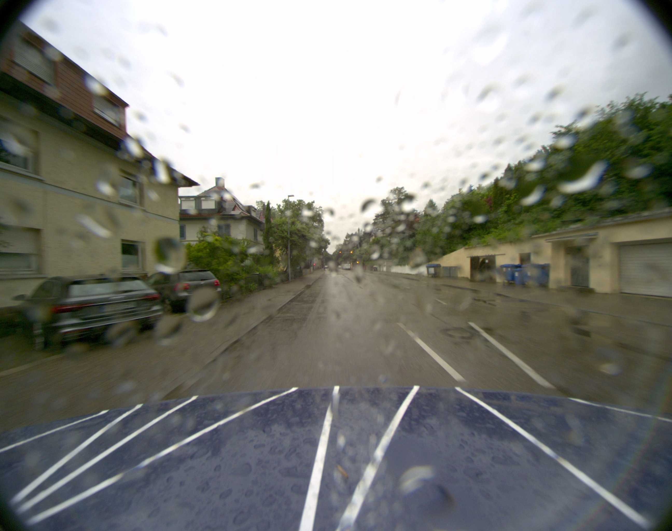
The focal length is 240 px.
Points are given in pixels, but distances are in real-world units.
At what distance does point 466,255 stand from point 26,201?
27.7 m

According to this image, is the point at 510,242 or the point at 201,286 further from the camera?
the point at 510,242

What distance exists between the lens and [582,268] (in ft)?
39.4

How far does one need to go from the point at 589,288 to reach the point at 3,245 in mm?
21034

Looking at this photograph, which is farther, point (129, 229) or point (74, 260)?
point (129, 229)

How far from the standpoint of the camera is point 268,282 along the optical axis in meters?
16.3

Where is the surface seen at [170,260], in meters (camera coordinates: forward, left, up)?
(10.23, 7.24, 0.35)

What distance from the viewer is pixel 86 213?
26.9 ft

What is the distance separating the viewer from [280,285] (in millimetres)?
19854

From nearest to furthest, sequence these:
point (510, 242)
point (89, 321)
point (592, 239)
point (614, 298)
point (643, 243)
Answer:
point (89, 321) → point (643, 243) → point (614, 298) → point (592, 239) → point (510, 242)

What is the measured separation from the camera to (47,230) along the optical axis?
7125mm

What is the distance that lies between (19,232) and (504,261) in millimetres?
23765

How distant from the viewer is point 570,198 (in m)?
13.3

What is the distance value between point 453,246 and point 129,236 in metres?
27.3

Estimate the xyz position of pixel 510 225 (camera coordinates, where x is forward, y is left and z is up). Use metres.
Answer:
(20.43, -14.99, 3.67)

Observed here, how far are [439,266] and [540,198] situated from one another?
10.4 metres

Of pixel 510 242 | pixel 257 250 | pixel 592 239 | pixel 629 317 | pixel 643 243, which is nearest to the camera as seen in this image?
pixel 629 317

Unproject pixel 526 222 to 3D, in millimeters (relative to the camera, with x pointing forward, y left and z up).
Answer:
(18523, -14830, 3575)

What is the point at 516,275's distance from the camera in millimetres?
15062

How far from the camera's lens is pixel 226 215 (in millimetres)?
22589

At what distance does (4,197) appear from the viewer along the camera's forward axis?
6221mm

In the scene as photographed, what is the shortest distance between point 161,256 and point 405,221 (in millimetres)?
54703

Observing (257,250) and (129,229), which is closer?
(129,229)
